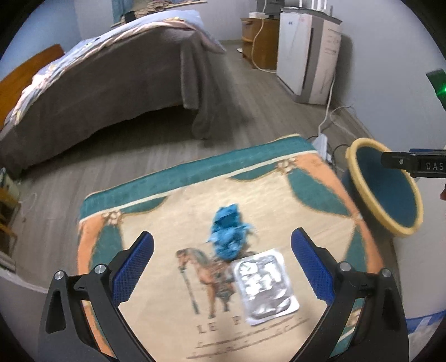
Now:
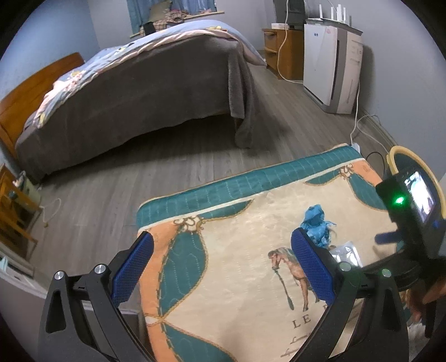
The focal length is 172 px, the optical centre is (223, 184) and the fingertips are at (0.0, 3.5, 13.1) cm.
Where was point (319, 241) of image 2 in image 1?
[225, 246]
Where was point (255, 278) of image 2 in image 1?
[161, 275]
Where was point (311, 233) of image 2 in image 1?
[217, 236]
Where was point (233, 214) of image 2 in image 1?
[149, 210]
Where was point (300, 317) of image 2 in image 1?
[206, 324]
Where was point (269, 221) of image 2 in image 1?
[182, 219]
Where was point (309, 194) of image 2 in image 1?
[232, 191]
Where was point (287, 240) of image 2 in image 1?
[198, 240]
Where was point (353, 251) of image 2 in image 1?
[276, 260]
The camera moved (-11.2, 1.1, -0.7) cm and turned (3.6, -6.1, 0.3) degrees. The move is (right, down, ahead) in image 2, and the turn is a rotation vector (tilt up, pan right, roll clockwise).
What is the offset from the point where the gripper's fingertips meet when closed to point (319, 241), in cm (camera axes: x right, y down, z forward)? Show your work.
In image 1: (225, 246)
Lens distortion: too large to triangulate
Depth: about 21.1 cm
Right of the camera: about 13.8 cm
Down from the camera: about 8.2 cm
From the fingertips = (right, down, depth) - fingertips = (13.8, 8.2, 21.1) - (0.0, 3.5, 13.1) = (13.8, 4.7, 8.0) cm
Is that point where the fingertips would close? no
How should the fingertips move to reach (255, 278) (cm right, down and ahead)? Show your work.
In image 1: (161, 275)
Lens distortion: too large to triangulate
Depth: about 21.7 cm
Right of the camera: about 4.6 cm
Down from the camera: about 13.5 cm
From the fingertips = (right, down, depth) - fingertips = (4.6, 13.5, 21.7) - (0.0, 3.5, 13.1) = (4.6, 10.0, 8.6) cm
Is that point where the fingertips would close? no
